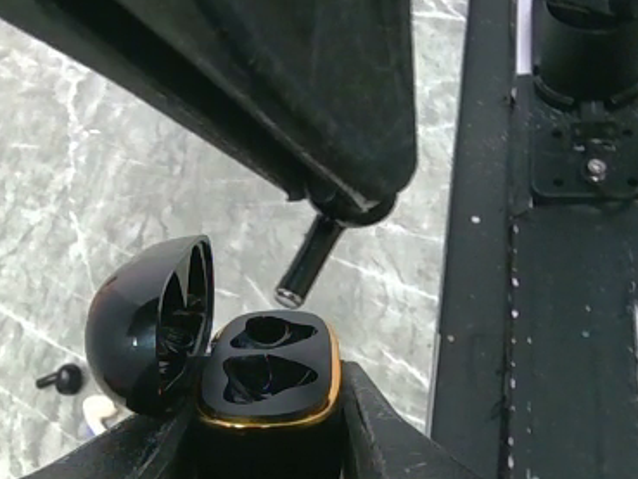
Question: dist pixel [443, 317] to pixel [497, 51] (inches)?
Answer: 9.1

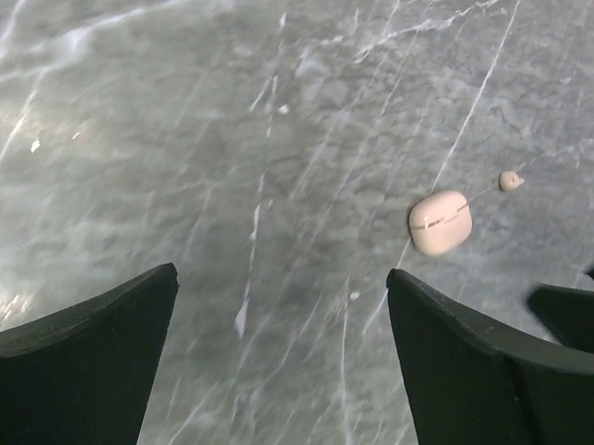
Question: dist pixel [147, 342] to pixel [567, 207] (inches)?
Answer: 16.8

